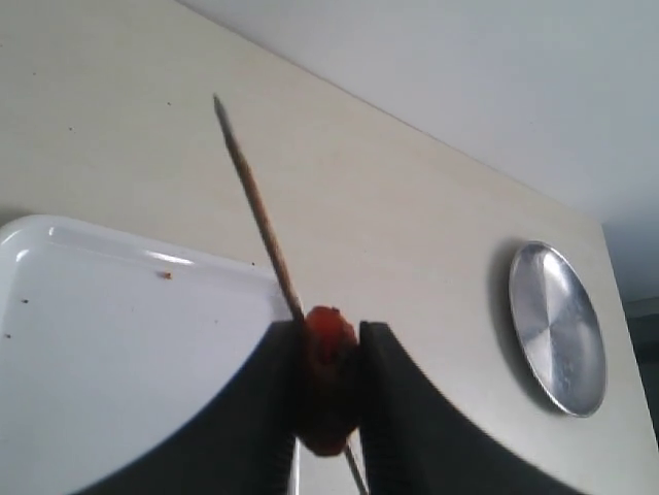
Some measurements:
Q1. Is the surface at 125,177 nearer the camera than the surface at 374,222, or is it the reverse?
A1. the surface at 125,177

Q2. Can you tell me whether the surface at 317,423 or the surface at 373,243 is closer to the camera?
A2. I'd say the surface at 317,423.

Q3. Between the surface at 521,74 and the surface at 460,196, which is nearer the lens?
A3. Pretty sure it's the surface at 521,74.

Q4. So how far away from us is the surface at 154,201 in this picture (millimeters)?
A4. Somewhere near 326 mm.

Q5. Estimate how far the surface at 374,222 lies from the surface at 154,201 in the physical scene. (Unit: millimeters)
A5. ~206 mm

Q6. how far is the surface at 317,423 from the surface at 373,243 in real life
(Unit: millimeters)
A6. Straight line: 354 mm.

